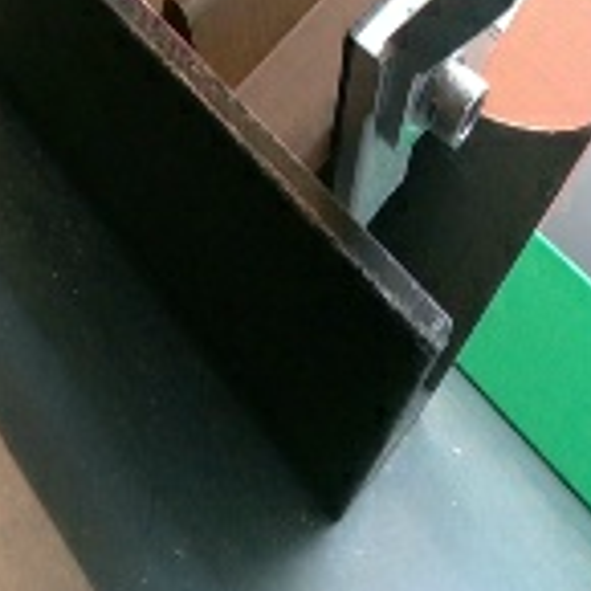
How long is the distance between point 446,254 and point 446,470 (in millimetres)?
43

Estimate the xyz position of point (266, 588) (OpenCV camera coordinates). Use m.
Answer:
(-0.004, 0.030, 0.091)

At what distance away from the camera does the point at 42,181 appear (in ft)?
0.413

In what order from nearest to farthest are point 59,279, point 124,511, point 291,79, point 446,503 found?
point 124,511 → point 59,279 → point 291,79 → point 446,503

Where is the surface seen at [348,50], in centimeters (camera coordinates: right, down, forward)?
(0.9, -3.0, 10.3)

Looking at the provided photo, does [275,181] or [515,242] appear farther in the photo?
[515,242]

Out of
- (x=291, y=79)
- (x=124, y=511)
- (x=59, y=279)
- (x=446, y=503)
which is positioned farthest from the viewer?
(x=446, y=503)

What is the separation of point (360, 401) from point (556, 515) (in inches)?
5.51

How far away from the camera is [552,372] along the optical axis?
249 mm

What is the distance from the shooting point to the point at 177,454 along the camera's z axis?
0.097 m

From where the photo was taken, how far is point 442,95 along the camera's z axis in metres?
0.105

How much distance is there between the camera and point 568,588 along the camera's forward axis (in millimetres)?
173

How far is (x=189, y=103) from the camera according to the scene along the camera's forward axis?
0.312 ft

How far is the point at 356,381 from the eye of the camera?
96 millimetres

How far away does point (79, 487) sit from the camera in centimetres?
7.9

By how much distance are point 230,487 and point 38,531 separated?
3.6 centimetres

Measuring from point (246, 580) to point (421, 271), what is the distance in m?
0.106

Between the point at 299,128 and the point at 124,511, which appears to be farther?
the point at 299,128

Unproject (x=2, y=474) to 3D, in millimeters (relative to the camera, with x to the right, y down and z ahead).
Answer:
(-34, 15, 71)

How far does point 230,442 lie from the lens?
11.0 cm

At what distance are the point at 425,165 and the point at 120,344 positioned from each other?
0.103 metres

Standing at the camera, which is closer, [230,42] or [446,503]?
[230,42]
